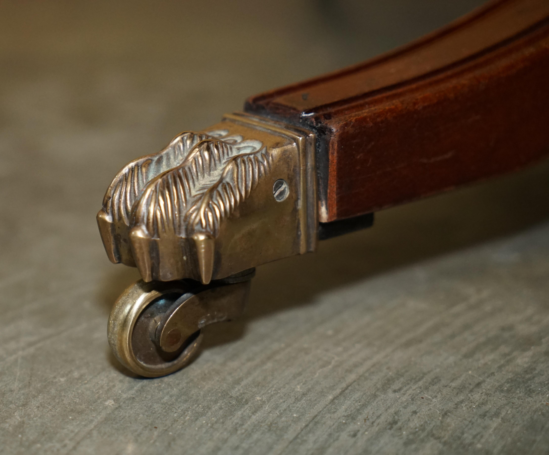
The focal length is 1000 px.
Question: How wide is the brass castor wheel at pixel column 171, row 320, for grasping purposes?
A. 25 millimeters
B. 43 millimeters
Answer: A

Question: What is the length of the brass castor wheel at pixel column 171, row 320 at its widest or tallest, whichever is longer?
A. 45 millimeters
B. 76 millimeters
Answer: A

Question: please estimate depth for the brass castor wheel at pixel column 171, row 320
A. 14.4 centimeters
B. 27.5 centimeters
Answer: B

